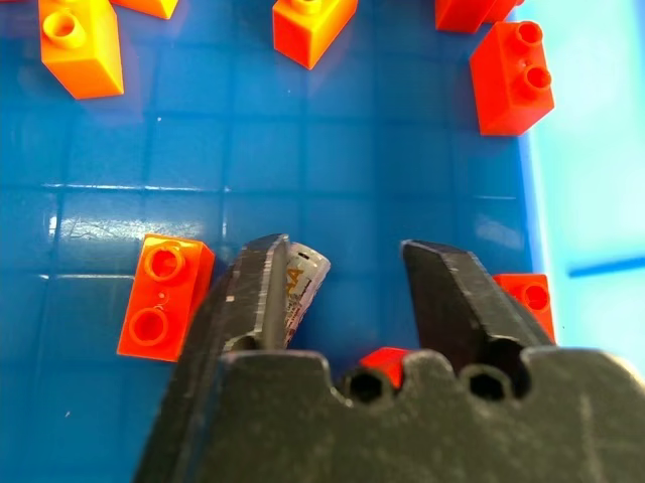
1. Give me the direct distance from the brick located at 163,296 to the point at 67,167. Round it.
Around 6 cm, point to point.
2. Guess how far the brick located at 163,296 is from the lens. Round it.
It's about 10 cm away.
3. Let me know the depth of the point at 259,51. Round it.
It's about 13 cm away.
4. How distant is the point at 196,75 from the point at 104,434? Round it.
Close to 11 cm.
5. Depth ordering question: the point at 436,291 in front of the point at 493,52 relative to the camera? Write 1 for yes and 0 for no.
1
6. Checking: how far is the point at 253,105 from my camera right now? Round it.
Its depth is about 13 cm.
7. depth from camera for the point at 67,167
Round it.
I'd estimate 12 cm.
